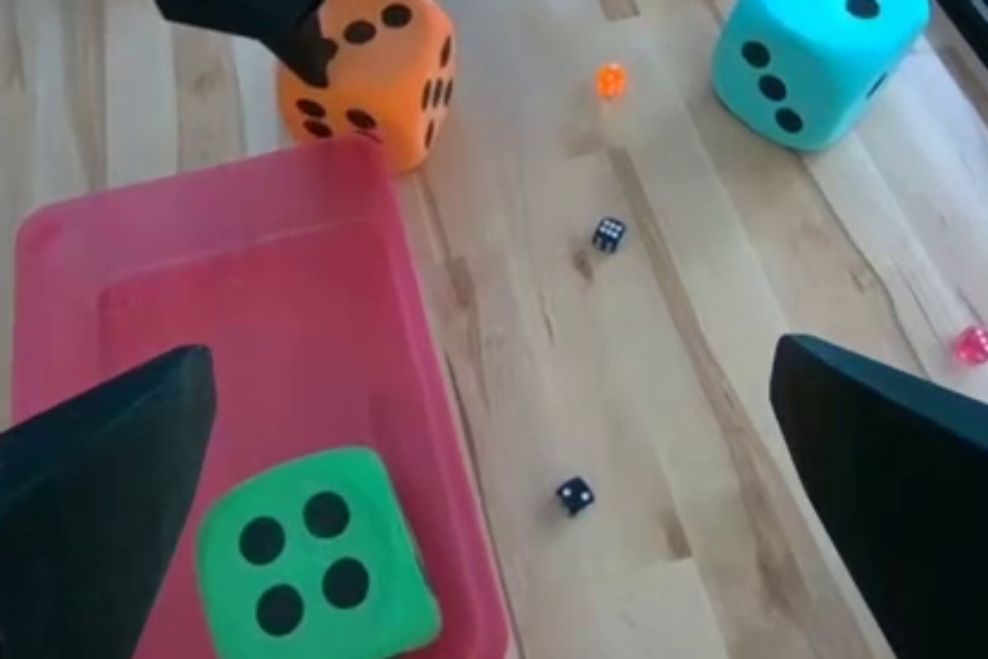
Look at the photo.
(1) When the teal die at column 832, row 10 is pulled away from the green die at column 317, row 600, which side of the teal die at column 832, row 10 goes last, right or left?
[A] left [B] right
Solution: A
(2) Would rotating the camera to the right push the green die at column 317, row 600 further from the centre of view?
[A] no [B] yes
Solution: B
